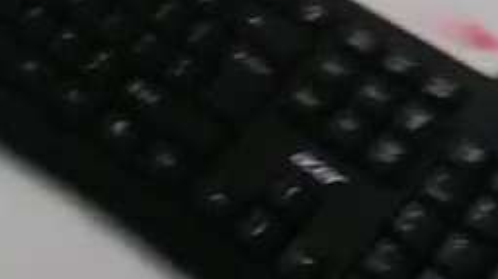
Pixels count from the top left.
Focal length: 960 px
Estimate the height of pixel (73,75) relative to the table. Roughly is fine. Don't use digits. two centimetres
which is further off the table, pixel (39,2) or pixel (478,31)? pixel (39,2)
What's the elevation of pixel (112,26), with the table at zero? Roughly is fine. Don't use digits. two centimetres
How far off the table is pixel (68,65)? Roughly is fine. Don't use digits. two centimetres
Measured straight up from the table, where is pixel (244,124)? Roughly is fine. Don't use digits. two centimetres
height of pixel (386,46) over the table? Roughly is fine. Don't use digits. two centimetres
